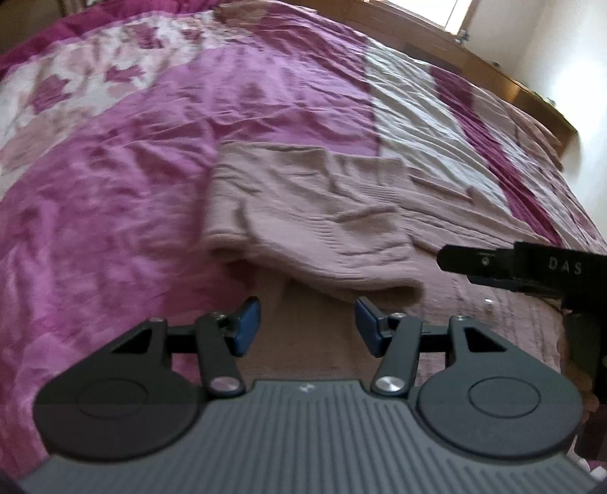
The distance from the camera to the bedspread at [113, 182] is 23.0cm.
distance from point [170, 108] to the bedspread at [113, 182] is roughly 17.5cm
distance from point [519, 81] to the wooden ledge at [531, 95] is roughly 77.8cm
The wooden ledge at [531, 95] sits 161.0cm from the camera.
